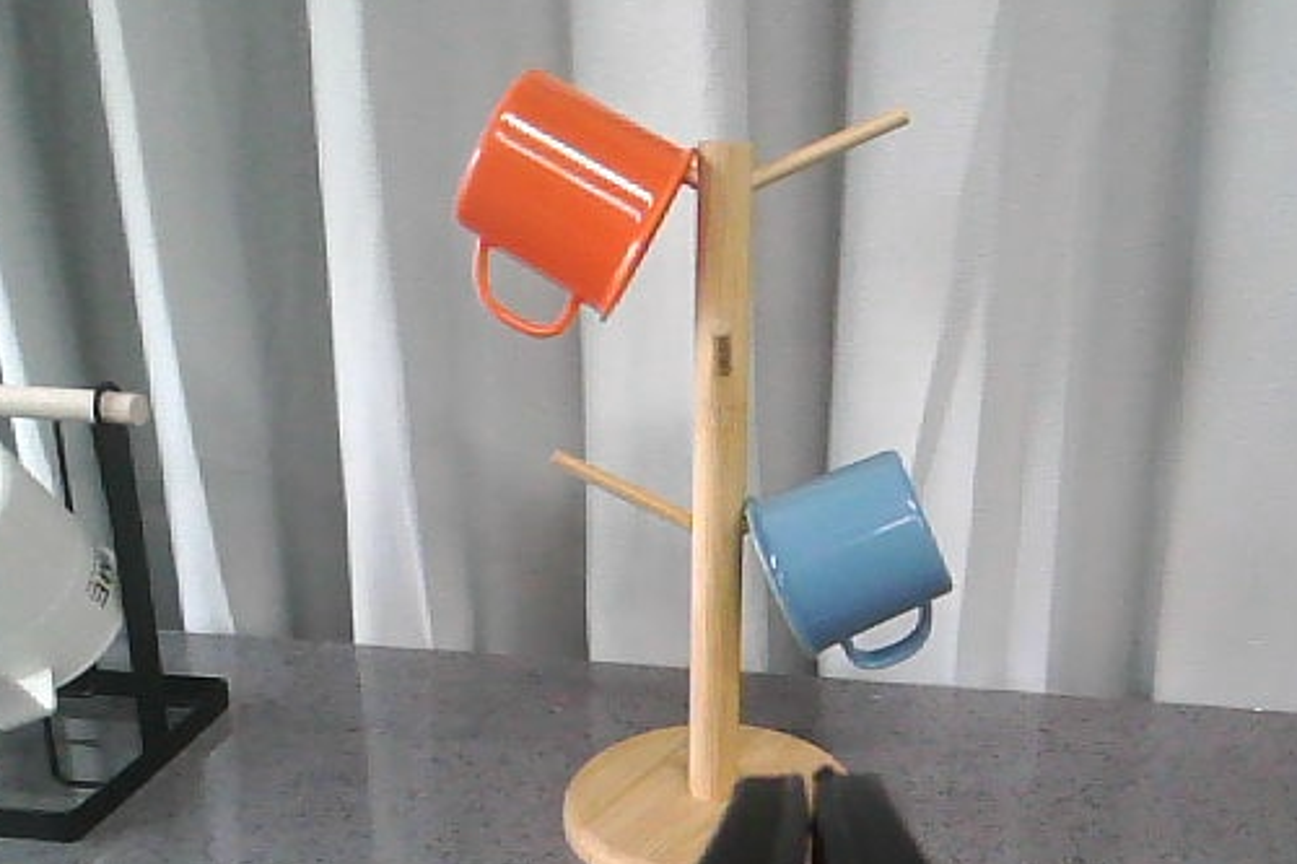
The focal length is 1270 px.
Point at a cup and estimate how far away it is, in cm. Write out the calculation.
Pixel: (844, 543)
Opposite edges: (777, 599), (932, 539)
Span in pixels = √((932 − 777)² + (599 − 539)²) = 166 px
Actual span ≈ 6.6 cm
Distance = focal length × actual span ÷ span in pixels = 1270 × 6.6 ÷ 166 = 50.5 cm
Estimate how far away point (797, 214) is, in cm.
63.1
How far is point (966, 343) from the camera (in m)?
0.625
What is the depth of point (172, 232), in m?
0.666
